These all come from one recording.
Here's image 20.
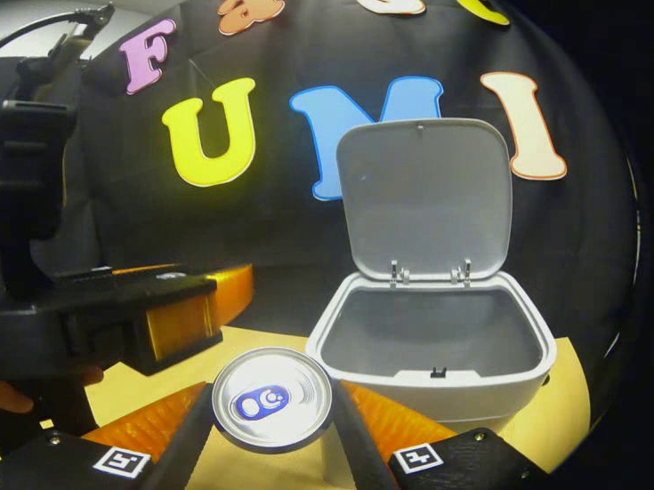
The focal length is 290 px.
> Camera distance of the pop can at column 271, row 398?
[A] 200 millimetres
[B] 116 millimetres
B
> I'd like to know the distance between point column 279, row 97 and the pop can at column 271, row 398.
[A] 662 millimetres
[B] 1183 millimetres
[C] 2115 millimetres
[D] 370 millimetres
A
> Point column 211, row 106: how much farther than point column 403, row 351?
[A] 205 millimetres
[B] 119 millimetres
A
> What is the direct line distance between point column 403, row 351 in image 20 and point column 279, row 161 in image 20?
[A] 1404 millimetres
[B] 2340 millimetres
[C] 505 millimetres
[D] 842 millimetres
C
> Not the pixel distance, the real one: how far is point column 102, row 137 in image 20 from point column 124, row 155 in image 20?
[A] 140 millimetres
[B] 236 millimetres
A
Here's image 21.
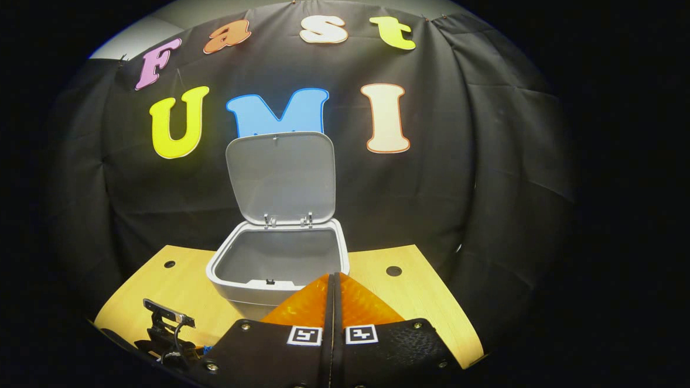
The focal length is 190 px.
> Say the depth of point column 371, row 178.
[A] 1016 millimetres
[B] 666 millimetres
B
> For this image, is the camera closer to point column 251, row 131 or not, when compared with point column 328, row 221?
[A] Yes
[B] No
B
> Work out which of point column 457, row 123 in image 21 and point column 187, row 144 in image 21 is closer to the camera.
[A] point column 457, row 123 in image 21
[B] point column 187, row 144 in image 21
B
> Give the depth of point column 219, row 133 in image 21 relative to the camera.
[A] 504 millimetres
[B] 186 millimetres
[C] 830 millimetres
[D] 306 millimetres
A
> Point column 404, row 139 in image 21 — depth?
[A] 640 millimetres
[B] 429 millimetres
A
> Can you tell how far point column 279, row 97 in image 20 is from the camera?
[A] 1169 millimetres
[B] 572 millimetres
B
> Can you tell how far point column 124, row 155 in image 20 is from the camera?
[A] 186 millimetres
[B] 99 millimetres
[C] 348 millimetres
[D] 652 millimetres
D
